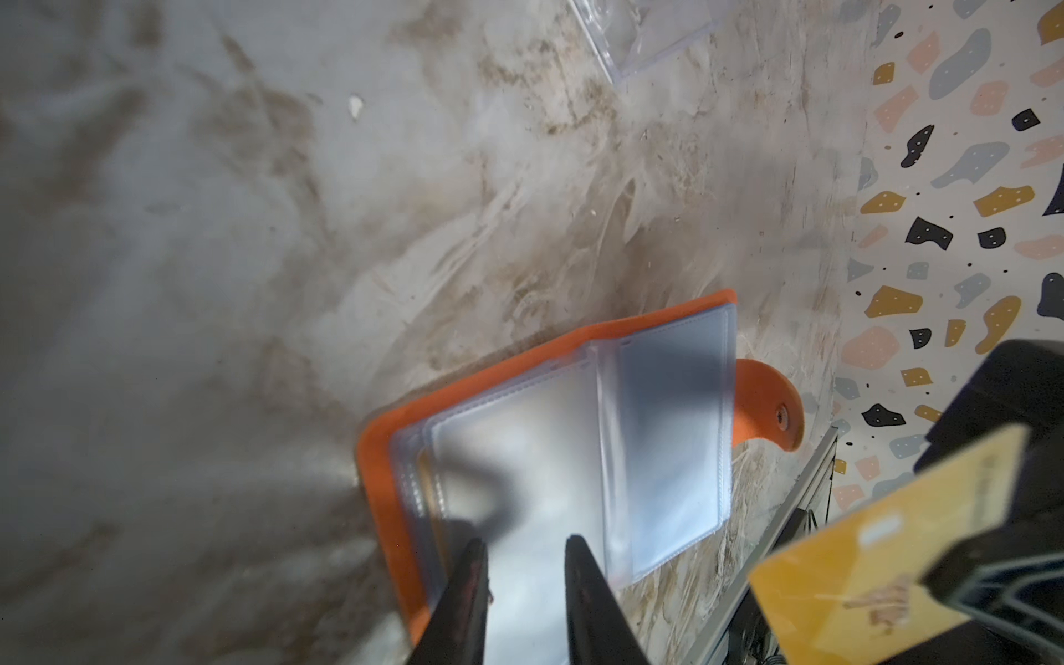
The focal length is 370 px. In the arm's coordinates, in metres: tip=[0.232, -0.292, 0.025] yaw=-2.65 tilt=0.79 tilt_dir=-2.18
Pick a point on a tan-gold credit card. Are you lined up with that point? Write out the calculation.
Tan-gold credit card: at (881, 552)
Going straight down, the gripper lands at: (494, 544)
Offset right in the picture ~ 0.046 m
Offset up in the picture ~ 0.013 m (measured parallel to the ground, though from here the point appears below the landing spot)
Picture right, in the arm's axes = (cos(yaw), sin(yaw)) = (cos(-2.65), sin(-2.65)) = (-0.882, -0.472)
Picture up, in the arm's axes = (-sin(yaw), cos(yaw)) = (0.472, -0.882)
Move = offset right * picture right + offset up * picture up = 0.046 * (-0.882, -0.472) + 0.013 * (0.472, -0.882) = (-0.034, -0.033) m
New position = tip + move = (0.232, -0.292) + (-0.034, -0.033) = (0.198, -0.325) m
Length of the move = sqrt((-0.034)**2 + (-0.033)**2) = 0.047 m
Lined up (within 0.02 m)? 0.047 >= 0.02, so no
